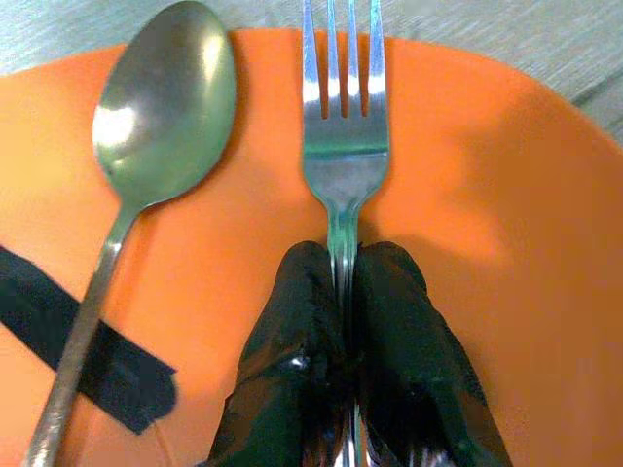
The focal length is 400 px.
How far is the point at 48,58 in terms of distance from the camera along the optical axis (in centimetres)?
13.3

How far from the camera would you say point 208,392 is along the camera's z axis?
9.6cm

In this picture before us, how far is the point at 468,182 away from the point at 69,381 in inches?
4.35

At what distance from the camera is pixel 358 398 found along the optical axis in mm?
73

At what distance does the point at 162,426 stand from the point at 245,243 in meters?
0.05

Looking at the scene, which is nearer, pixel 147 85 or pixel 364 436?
pixel 364 436

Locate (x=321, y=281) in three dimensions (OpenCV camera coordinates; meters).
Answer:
(0.002, 0.011, 0.080)

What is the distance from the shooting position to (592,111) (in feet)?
0.37

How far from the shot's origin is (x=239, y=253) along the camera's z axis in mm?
104

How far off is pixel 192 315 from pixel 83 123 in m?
0.07

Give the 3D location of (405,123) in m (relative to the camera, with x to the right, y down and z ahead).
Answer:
(0.026, -0.030, 0.112)

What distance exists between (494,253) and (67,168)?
4.72 inches

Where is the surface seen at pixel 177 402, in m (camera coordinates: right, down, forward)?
(-0.032, 0.042, 0.095)

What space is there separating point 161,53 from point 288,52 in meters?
0.04

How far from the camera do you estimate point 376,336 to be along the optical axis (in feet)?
0.22

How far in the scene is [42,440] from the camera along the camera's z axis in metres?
0.09

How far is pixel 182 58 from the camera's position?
0.11 m

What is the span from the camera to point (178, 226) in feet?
0.35

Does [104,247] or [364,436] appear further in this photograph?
[104,247]
